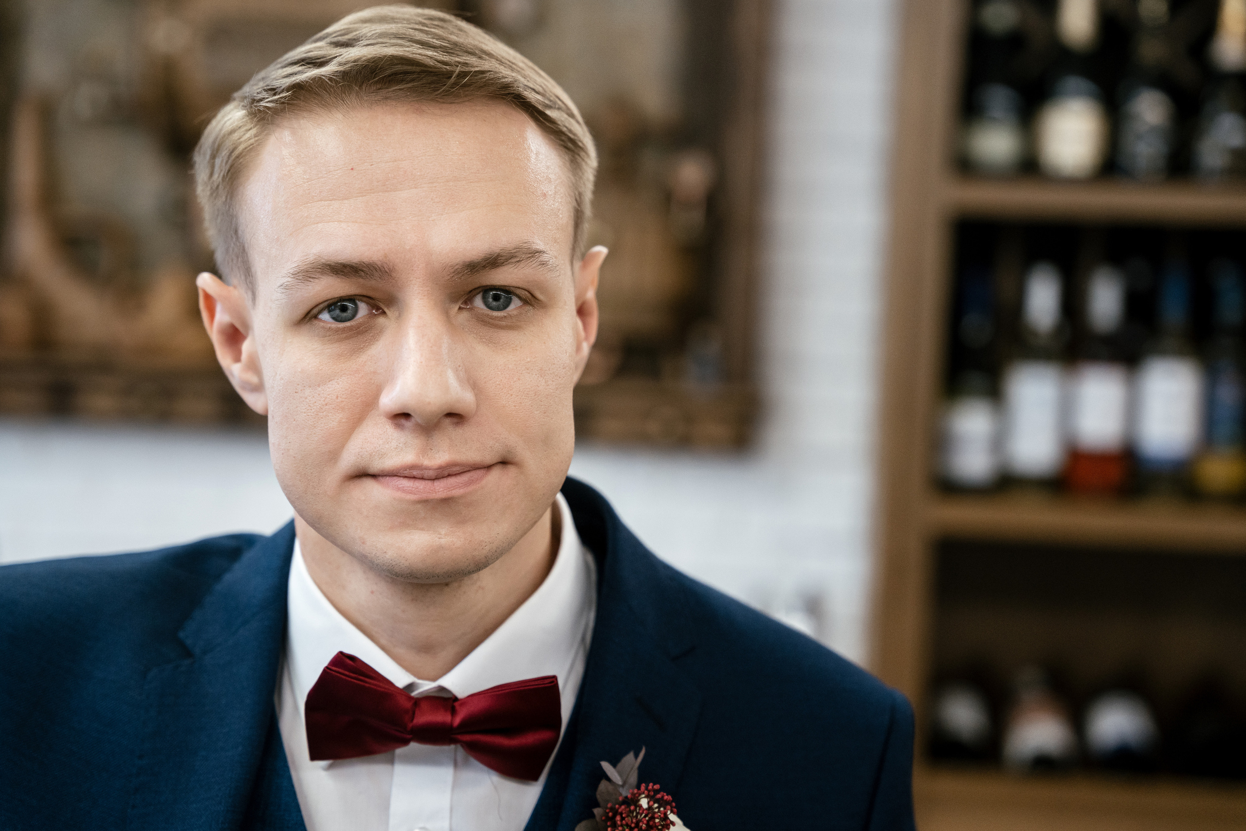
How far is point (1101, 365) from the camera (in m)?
3.082
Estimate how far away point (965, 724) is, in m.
3.228
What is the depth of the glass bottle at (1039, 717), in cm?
324.7
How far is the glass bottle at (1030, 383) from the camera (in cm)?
313.0
